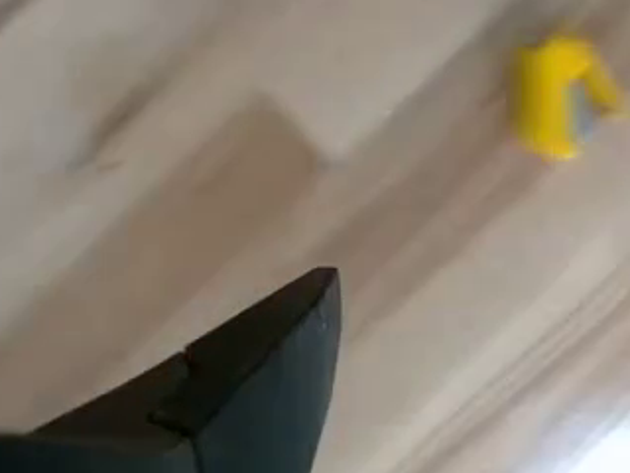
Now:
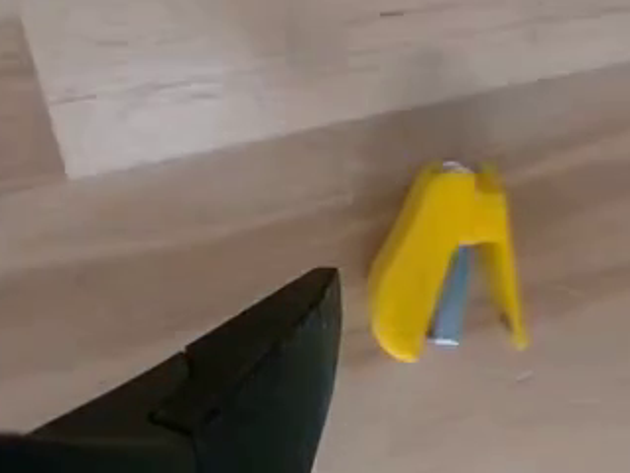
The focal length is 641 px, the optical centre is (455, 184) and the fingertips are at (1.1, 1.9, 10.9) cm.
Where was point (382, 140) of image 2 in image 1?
[493, 40]
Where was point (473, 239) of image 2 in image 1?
[575, 70]
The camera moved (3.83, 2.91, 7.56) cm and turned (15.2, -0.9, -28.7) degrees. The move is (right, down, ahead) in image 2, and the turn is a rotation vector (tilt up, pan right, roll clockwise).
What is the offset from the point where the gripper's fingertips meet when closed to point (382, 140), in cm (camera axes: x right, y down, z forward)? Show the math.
Match in image 1: (493, 40)
Lens distortion: small
Without the rotation = (493, 40) rotated by (-15.2, 0.9, 28.7) degrees = (524, 243)
Parallax in x = 524 − 382 = 142 px
Pixels from centre = 524 − 455 = 69 px
Depth = (focal length × move right − pixels from centre × move ahead) ÷ parallax = (641 × 3.83 − 69 × 7.56) ÷ 142 = (2455.03 − 521.64) ÷ 142 = 1933.39 ÷ 142 = 13.6 cm
Right of the camera = (x − centre x) × depth ÷ focal length = (382 − 455) × 13.6 ÷ 641 = -1.5 cm
Down from the camera = (y − centre y) × depth ÷ focal length = (140 − 184) × 13.6 ÷ 641 = -0.9 cm
Offset = (right, down, depth) − fingertips = (-1.5, -0.9, 13.6) − (1.1, 1.9, 10.9) = (-2.6, -2.8, 2.7) cm
Between the fingers? no
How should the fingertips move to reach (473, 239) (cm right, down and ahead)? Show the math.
Match in image 1: (575, 70)
Lens distortion: small
Without the rotation = (575, 70) rotated by (-15.2, 0.9, 28.7) degrees = (583, 309)
Parallax in x = 583 − 473 = 110 px
Pixels from centre = 583 − 455 = 128 px
Depth = (focal length × move right − pixels from centre × move ahead) ÷ parallax = (641 × 3.83 − 128 × 7.56) ÷ 110 = (2455.03 − 967.68) ÷ 110 = 1487.35 ÷ 110 = 13.5 cm
Right of the camera = (x − centre x) × depth ÷ focal length = (473 − 455) × 13.5 ÷ 641 = 0.4 cm
Down from the camera = (y − centre y) × depth ÷ focal length = (239 − 184) × 13.5 ÷ 641 = 1.2 cm
Offset = (right, down, depth) − fingertips = (0.4, 1.2, 13.5) − (1.1, 1.9, 10.9) = (-0.7, -0.7, 2.6) cm
Between the fingers? no
